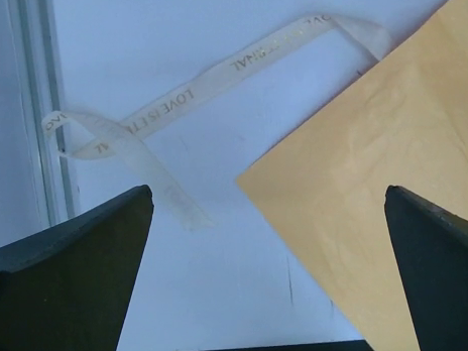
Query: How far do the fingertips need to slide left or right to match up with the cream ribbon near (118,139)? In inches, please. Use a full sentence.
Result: The left/right displacement of the cream ribbon near (118,139) relative to the tool tip is 6 in left.
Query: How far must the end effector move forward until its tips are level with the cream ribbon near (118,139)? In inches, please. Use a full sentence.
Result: The remaining forward travel before the fingers are even with the cream ribbon near (118,139) is 7 in.
